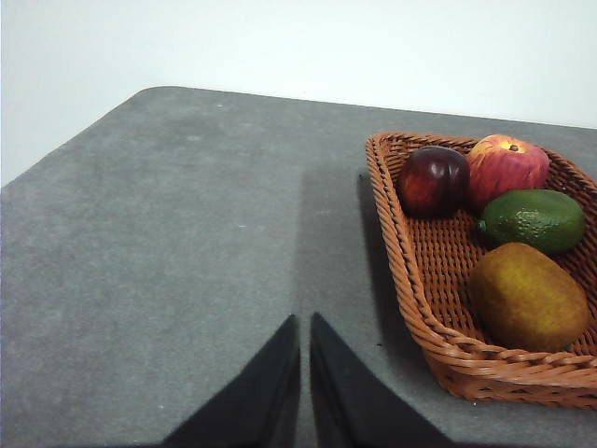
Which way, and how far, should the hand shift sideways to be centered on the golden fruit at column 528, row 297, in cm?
Should be 12.9 centimeters right.
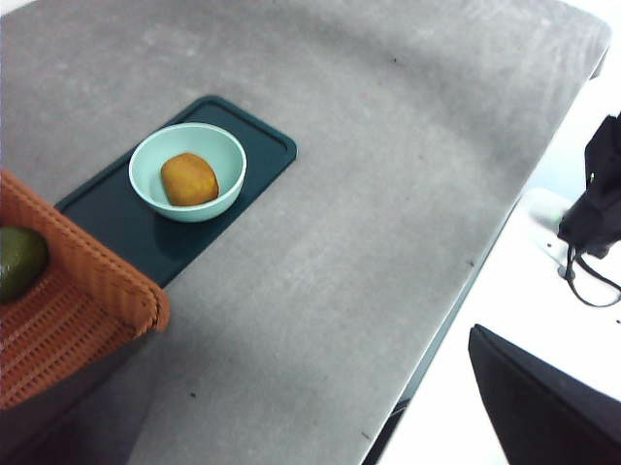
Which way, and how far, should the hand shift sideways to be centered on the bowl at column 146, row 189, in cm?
Should be 18.9 centimeters left.
